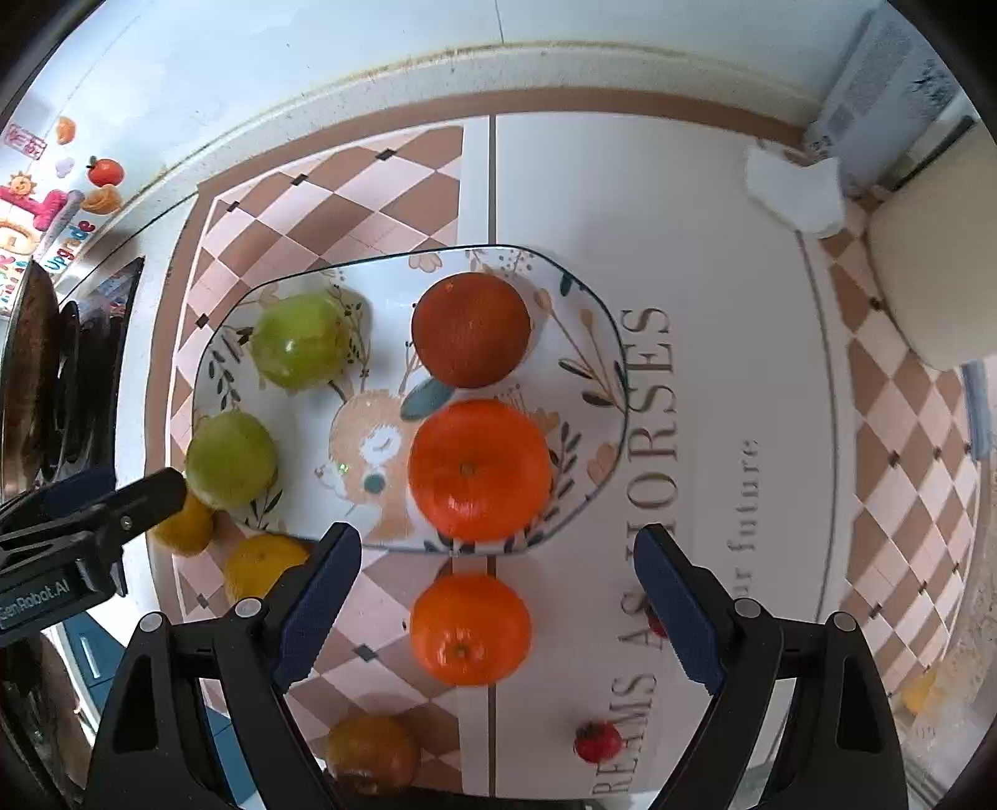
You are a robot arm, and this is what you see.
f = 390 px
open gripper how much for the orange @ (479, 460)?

about 0.061m

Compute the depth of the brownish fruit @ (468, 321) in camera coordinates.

about 0.157m

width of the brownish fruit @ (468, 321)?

about 0.053m

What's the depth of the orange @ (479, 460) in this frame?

about 0.152m

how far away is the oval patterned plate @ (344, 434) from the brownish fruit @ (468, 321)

about 0.109m

